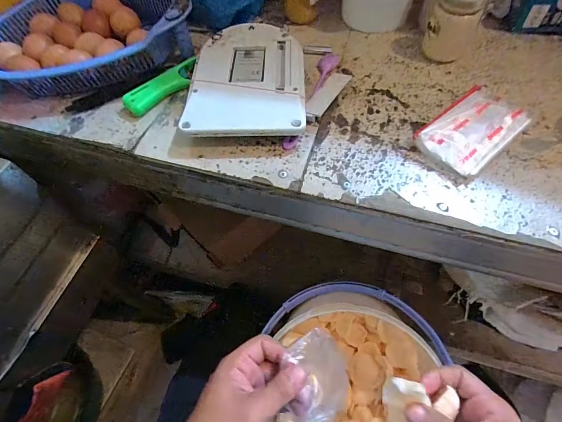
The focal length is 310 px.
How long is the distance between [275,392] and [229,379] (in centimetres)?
4.2

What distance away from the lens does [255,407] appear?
25.7 cm

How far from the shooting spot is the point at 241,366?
28.8 centimetres

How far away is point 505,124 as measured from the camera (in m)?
0.35

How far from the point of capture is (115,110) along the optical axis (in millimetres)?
421

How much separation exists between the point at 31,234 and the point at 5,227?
48 mm

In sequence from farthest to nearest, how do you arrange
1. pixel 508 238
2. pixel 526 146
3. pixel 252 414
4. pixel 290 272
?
1. pixel 290 272
2. pixel 526 146
3. pixel 508 238
4. pixel 252 414

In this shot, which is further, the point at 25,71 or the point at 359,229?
the point at 359,229

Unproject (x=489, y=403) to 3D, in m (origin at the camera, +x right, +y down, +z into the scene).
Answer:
(0.177, 0.164, 0.263)

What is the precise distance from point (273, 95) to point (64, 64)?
0.951ft

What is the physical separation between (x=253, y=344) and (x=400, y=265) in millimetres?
492

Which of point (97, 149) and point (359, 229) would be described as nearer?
point (97, 149)

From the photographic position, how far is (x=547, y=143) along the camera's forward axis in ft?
1.19

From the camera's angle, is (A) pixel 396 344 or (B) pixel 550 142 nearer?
(B) pixel 550 142

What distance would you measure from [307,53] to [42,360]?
0.68 m

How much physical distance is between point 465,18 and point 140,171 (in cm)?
46.6

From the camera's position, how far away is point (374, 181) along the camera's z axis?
34.7cm

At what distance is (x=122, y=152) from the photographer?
1.289 ft

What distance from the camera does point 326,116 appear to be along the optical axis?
1.309 ft

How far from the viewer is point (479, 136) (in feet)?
1.13

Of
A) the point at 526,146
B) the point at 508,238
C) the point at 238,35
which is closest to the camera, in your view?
the point at 508,238

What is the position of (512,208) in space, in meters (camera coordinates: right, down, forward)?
(0.239, -0.002, 0.319)

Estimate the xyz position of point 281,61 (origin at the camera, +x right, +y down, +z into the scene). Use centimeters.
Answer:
(0.1, -20.2, 41.8)
